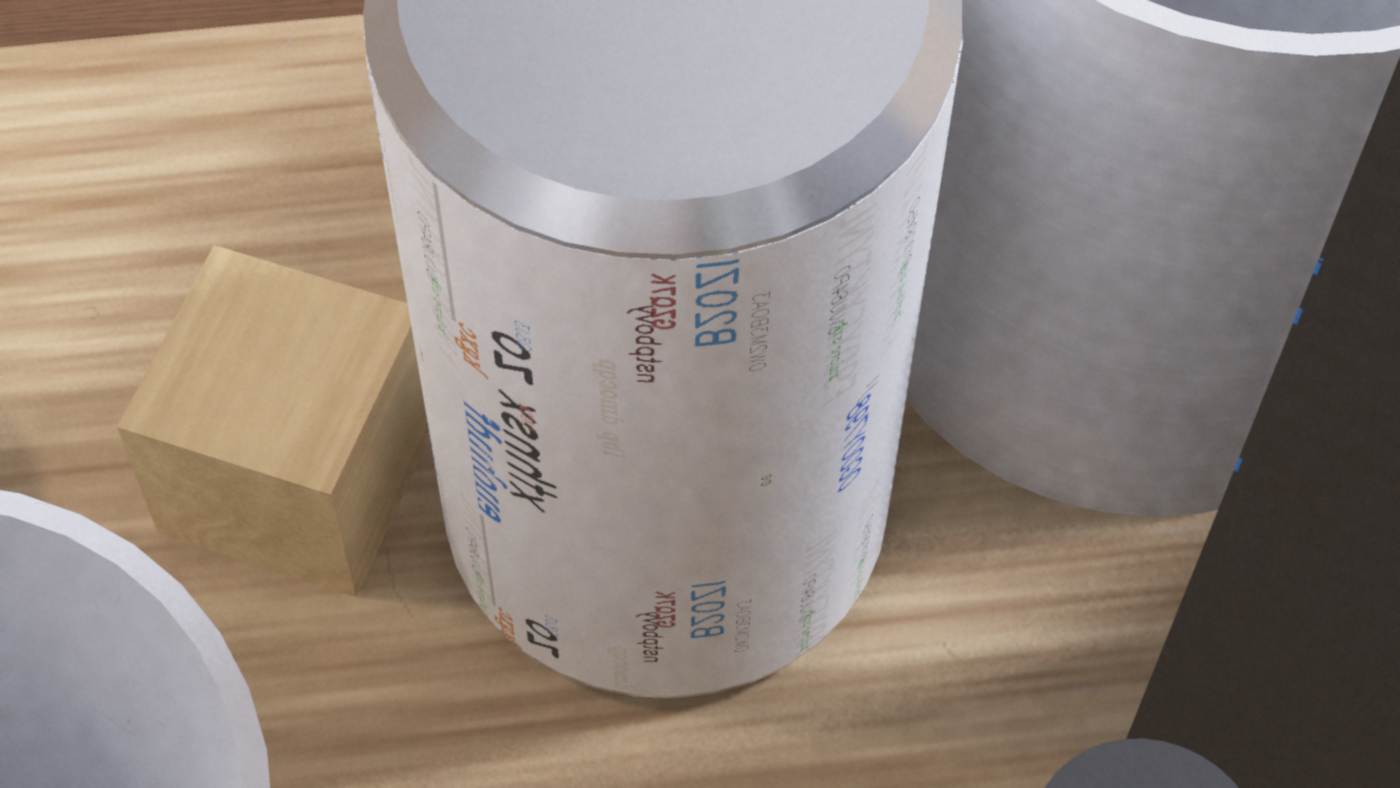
1. Depth of the can @ (664, 308) from the viewer? Report lengths in cm.
26.8 cm
2. Could you estimate how far the point at (534, 68) is from the camera? Report lengths in cm.
26.6 cm
3. Is the point at (937, 611) nearer than 20 cm to the camera or not? True or false?
False
